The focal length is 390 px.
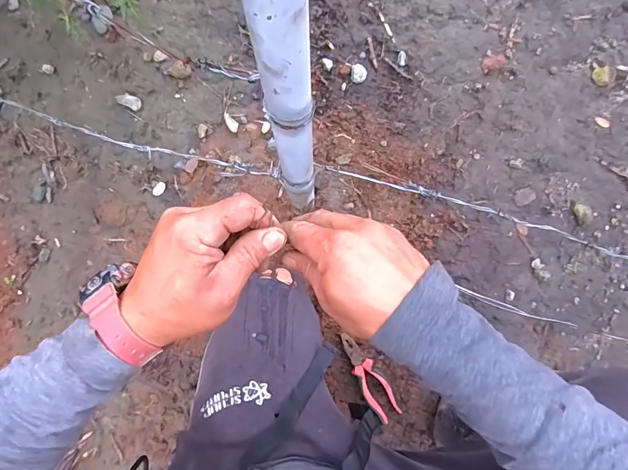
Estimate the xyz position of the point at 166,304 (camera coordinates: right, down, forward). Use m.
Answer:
(-0.094, 0.044, 0.248)

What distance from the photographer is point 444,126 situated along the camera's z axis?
2.656 feet

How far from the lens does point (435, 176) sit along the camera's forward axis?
0.807 metres

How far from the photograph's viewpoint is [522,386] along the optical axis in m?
0.241

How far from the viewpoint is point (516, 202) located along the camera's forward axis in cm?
81.7

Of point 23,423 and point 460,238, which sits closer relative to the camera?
point 23,423

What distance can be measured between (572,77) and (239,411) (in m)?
0.903

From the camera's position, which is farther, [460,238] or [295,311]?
[460,238]

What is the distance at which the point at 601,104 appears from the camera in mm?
822

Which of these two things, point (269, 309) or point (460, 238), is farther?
point (460, 238)

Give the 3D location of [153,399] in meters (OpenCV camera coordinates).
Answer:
(-0.319, 0.326, 0.774)

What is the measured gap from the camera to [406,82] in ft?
2.652

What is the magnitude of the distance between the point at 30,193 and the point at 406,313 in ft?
2.773

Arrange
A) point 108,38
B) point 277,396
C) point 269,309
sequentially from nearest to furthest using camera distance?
point 277,396, point 269,309, point 108,38

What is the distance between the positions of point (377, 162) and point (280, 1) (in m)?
0.576

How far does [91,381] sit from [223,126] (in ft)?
2.054

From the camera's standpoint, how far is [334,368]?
784 mm

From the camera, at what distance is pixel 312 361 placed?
59.0 cm

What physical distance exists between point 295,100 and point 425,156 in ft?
1.648

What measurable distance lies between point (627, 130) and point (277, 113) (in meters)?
0.815

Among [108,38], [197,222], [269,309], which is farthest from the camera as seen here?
[108,38]

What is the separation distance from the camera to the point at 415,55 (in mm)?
808

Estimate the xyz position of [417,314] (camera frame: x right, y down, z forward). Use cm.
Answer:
(6.7, 5.2, 25.6)
